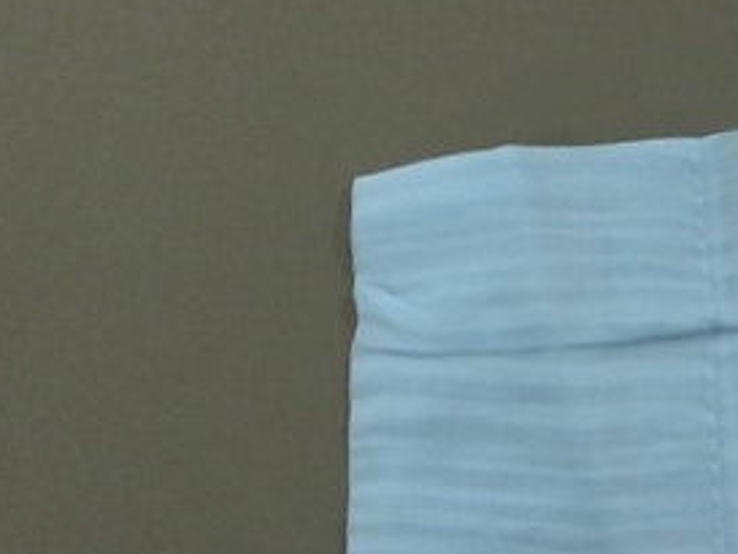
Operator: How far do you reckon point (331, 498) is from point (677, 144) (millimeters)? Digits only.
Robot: 68
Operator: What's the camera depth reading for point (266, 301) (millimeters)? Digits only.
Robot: 174
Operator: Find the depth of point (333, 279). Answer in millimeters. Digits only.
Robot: 174
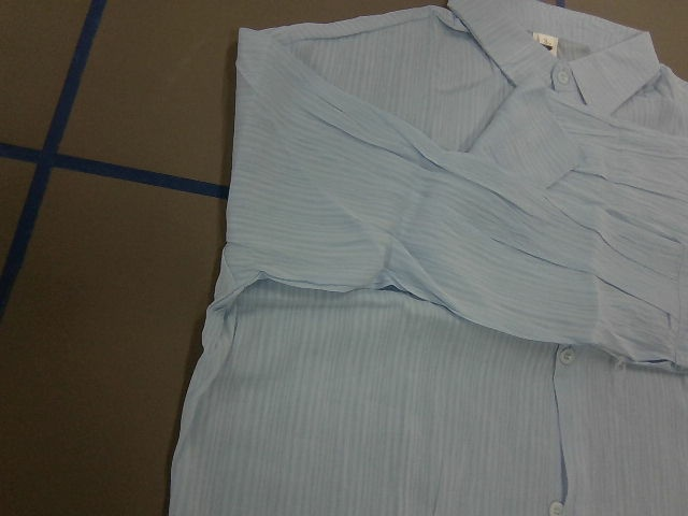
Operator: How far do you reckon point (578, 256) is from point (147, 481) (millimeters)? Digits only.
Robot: 354
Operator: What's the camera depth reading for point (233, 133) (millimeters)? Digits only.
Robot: 372
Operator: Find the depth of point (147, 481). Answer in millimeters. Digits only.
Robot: 300
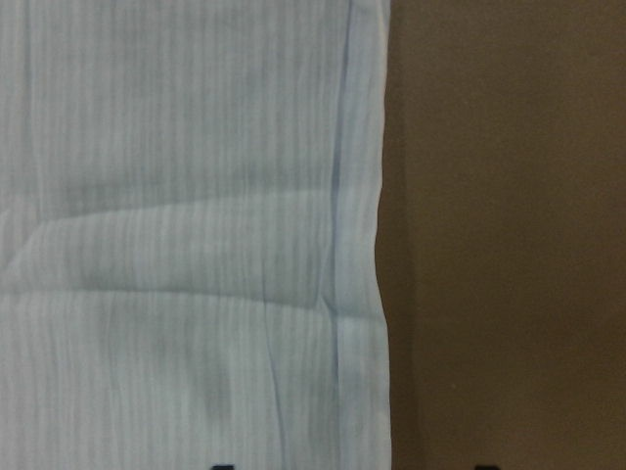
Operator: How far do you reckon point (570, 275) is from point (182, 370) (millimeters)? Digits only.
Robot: 146
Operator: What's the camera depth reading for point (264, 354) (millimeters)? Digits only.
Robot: 167
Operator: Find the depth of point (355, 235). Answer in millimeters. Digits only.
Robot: 164
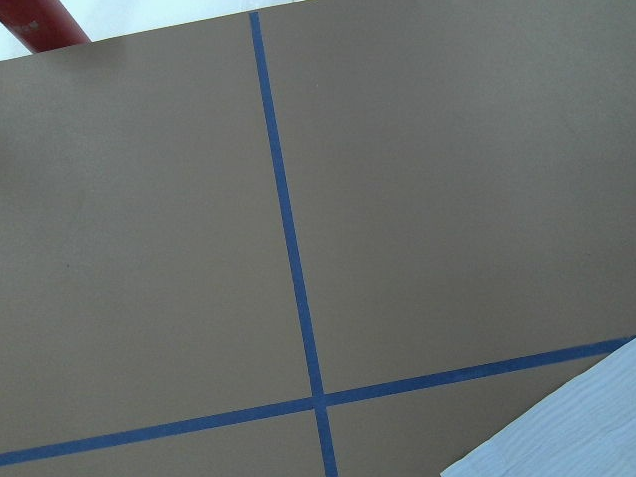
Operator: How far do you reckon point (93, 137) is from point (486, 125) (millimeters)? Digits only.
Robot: 386
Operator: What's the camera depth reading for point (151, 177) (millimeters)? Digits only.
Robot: 451
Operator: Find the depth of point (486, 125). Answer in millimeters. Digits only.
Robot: 445
